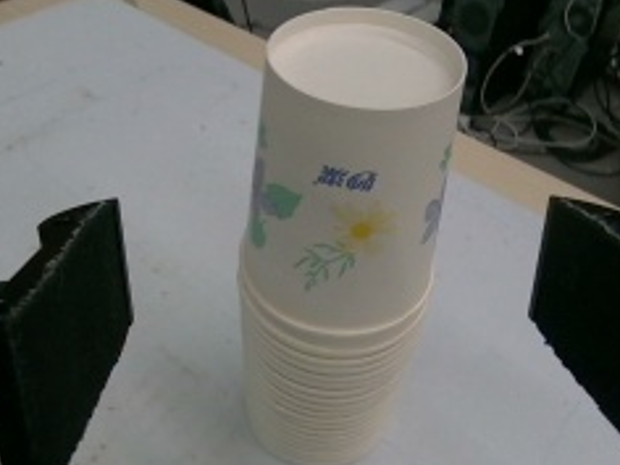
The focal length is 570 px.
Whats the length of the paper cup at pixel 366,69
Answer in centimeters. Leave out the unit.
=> 9.8
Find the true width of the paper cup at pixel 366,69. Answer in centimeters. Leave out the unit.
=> 5.2
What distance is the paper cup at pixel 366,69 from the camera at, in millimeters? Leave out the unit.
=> 155
